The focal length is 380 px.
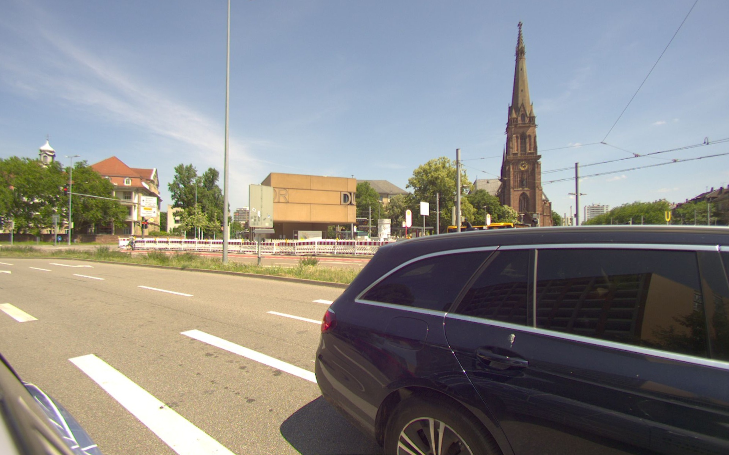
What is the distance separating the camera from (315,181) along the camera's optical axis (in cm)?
3913

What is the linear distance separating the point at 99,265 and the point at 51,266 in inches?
85.7

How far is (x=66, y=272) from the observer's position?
15955 mm

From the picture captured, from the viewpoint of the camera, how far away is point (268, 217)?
15181mm

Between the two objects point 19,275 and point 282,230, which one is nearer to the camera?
point 19,275

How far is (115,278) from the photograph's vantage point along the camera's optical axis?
13.2 metres

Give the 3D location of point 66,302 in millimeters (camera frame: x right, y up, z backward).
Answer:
(-6620, -1666, -8568)

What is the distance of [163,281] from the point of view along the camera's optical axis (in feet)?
39.1

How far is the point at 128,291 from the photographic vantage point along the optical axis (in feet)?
33.2

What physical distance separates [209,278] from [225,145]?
6.15 m

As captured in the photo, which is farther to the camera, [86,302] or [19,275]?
[19,275]

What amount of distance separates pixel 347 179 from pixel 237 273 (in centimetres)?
2800

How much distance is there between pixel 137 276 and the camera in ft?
45.2

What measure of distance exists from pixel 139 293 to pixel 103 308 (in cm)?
199

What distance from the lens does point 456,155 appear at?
2526 centimetres

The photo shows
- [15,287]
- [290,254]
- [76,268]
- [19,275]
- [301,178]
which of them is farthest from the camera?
[301,178]

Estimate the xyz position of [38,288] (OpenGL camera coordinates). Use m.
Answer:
(-9.19, -1.74, -10.87)

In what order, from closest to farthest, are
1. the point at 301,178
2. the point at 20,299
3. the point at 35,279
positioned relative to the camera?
1. the point at 20,299
2. the point at 35,279
3. the point at 301,178

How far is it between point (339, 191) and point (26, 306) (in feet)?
108

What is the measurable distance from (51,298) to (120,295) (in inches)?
58.5

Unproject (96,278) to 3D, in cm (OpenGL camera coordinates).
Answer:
(-918, -179, -1325)

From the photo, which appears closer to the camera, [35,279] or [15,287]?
[15,287]

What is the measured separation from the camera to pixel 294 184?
1508 inches
